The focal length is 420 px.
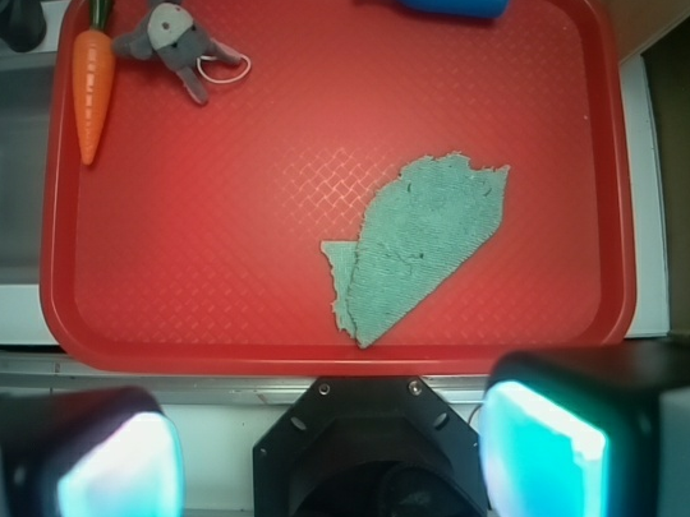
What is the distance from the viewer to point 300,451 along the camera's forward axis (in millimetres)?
259

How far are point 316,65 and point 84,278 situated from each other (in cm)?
22.2

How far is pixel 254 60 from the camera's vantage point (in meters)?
0.300

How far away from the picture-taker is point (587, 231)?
0.979ft

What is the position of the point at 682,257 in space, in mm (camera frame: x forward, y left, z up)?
(294, -245, 1)

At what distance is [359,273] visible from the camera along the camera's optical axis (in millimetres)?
288

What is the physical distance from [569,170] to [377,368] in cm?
19.7

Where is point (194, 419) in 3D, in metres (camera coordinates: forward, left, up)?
(0.278, 0.101, -0.109)

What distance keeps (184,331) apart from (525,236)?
0.245m

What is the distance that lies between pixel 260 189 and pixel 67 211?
0.135 m

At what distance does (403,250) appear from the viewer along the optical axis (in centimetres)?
29.0

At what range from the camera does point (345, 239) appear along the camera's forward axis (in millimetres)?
292

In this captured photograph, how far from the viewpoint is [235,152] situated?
0.294 m

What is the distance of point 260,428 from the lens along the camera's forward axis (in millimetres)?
279

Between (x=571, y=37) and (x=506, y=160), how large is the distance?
0.375 feet

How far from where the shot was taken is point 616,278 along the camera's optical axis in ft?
0.946

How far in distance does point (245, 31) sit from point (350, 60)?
8.0cm

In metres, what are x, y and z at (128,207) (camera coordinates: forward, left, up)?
(0.288, 0.151, 0.036)
